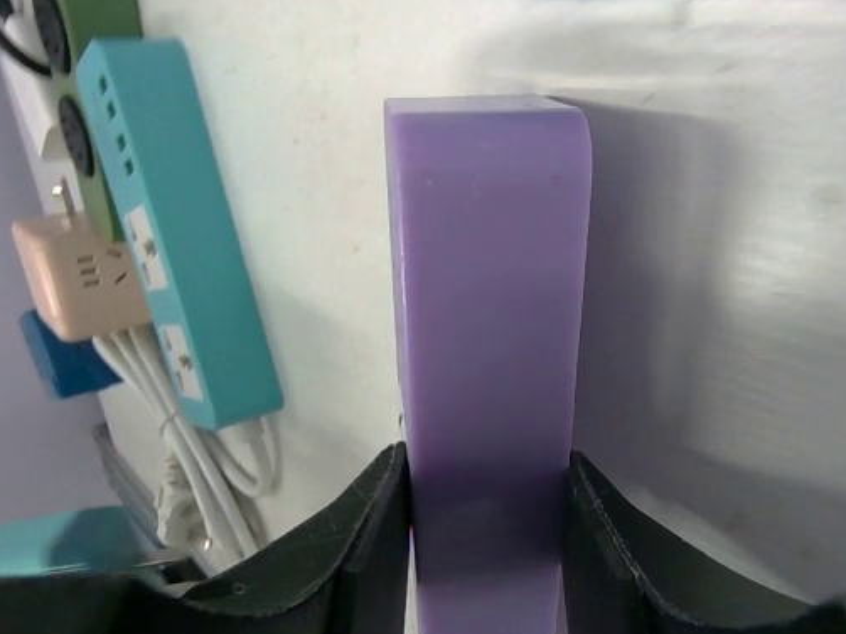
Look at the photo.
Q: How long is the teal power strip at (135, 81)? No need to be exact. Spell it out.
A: One hundred fifty-three millimetres.
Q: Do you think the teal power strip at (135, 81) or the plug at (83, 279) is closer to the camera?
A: The teal power strip.
